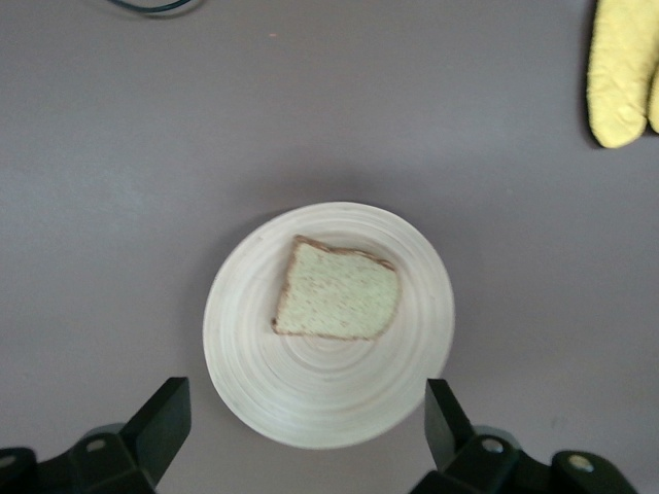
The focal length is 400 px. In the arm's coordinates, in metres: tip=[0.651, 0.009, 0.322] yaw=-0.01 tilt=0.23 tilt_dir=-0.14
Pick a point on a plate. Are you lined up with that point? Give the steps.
Plate: at (314, 393)
Going straight down, the gripper lands at: (263, 277)
Error right in the image ≈ 0.059 m
Error up in the image ≈ -0.154 m
Image right, in the arm's axes = (cos(yaw), sin(yaw)) = (cos(-0.01), sin(-0.01)) = (1.000, -0.010)
Image up, in the arm's axes = (-sin(yaw), cos(yaw)) = (0.010, 1.000)
Move = error right × image right + error up × image up = 0.059 × (1.000, -0.010) + (-0.154) × (0.010, 1.000) = (0.057, -0.155) m
Goal = tip + move = (0.651, 0.009) + (0.057, -0.155) = (0.708, -0.146) m
Distance to move = √(0.057² + (-0.155)²) = 0.165 m
Lined up (within 0.02 m)? 0.165 ≥ 0.02, so no
